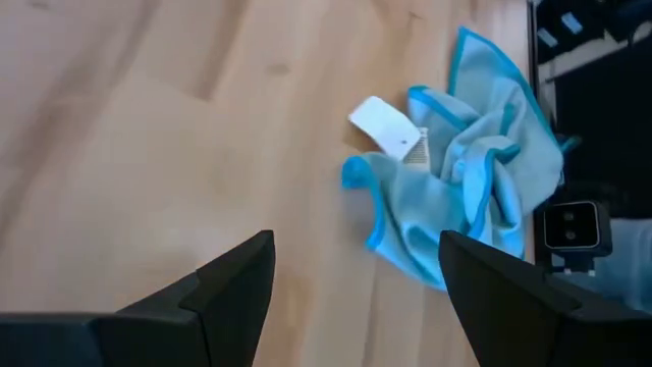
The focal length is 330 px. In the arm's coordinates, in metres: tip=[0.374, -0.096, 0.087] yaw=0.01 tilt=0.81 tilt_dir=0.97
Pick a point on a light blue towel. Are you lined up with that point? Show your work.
Light blue towel: pixel (440, 195)
Spot straight below the gripper: (262, 261)
Error right in the picture ≈ 0.127 m
Error up in the picture ≈ 0.052 m
Picture right, in the arm's axes = (cos(yaw), sin(yaw)) = (cos(0.01), sin(0.01)) = (1.000, 0.010)
Picture up, in the arm's axes = (-sin(yaw), cos(yaw)) = (-0.010, 1.000)
Move = error right · picture right + error up · picture up = 0.127 · (1.000, 0.010) + 0.052 · (-0.010, 1.000) = (0.126, 0.053) m
Goal = tip + move = (0.374, -0.096) + (0.126, 0.053) = (0.500, -0.043) m
Length of the move = √(0.126² + 0.053²) = 0.137 m
Lined up (within 0.02 m)? 0.137 ≥ 0.02, so no
